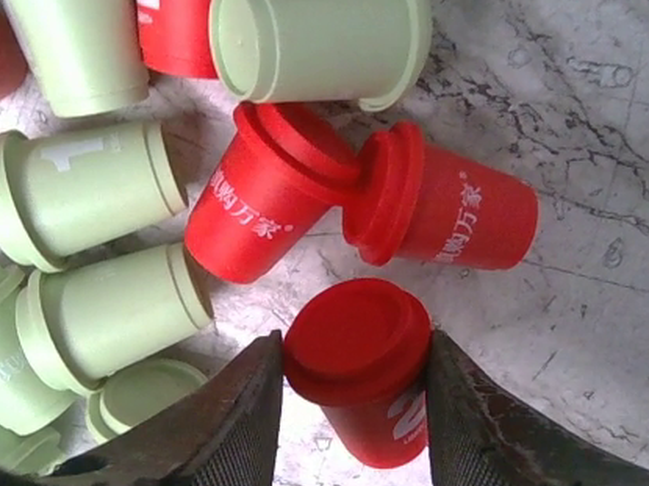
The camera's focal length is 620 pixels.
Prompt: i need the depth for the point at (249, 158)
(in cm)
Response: 14.4 centimeters

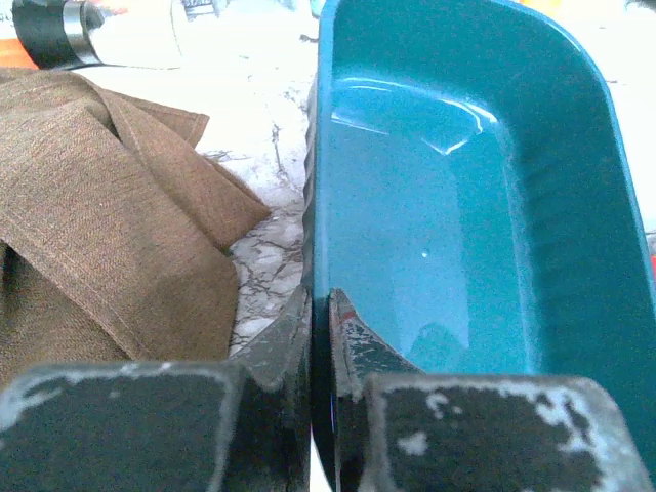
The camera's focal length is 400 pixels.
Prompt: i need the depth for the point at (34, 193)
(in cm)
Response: 17.8 centimeters

